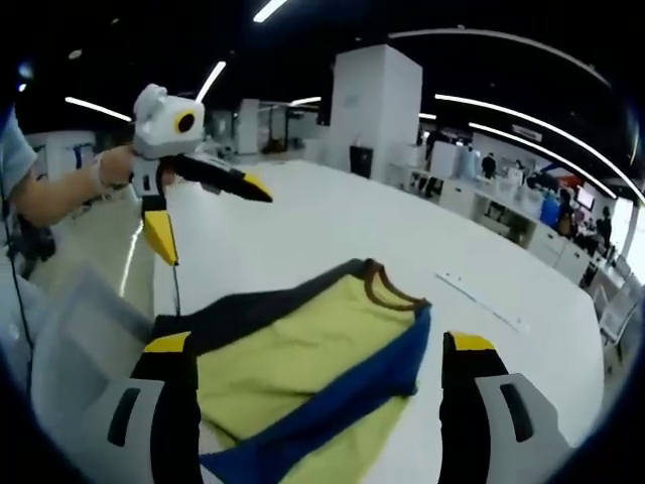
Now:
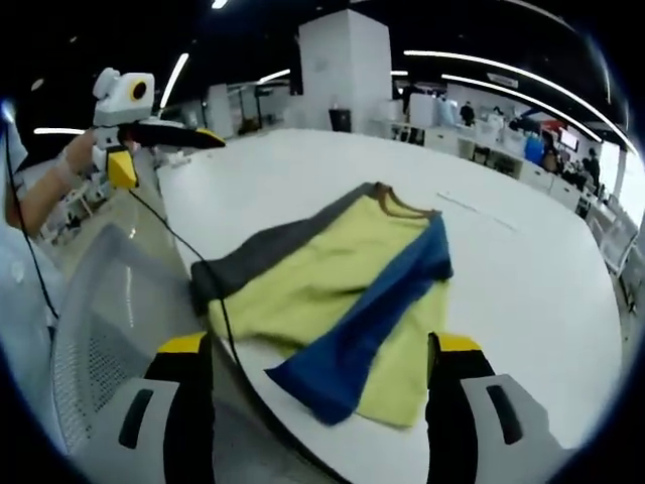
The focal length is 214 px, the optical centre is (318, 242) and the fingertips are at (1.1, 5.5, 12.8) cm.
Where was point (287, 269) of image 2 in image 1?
[240, 352]
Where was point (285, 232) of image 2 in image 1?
[256, 303]
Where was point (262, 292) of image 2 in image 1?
[212, 370]
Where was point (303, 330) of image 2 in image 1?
[240, 424]
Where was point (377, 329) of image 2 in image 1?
[310, 441]
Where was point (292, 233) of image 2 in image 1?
[260, 307]
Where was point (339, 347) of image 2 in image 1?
[260, 454]
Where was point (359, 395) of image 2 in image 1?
out of view
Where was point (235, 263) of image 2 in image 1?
[197, 327]
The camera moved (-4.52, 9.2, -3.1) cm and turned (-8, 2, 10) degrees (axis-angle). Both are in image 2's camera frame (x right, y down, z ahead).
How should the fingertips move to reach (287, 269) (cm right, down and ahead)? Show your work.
Match in image 1: (240, 352)
Lens distortion: too large to triangulate
Depth ≈ 29.8 cm
Right of the camera ≈ -4.4 cm
Down from the camera ≈ 3.9 cm
From the fingertips = (right, down, depth) - fingertips = (-4.4, 3.9, 29.8) - (1.1, 5.5, 12.8) = (-5.5, -1.6, 17.0) cm
Is that point where the fingertips would close? no
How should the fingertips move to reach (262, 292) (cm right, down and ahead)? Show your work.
Match in image 1: (212, 370)
Lens distortion: too large to triangulate
Depth ≈ 26.6 cm
Right of the camera ≈ -7.3 cm
Down from the camera ≈ 6.6 cm
From the fingertips = (right, down, depth) - fingertips = (-7.3, 6.6, 26.6) - (1.1, 5.5, 12.8) = (-8.4, 1.1, 13.8) cm
Is that point where the fingertips would close? no
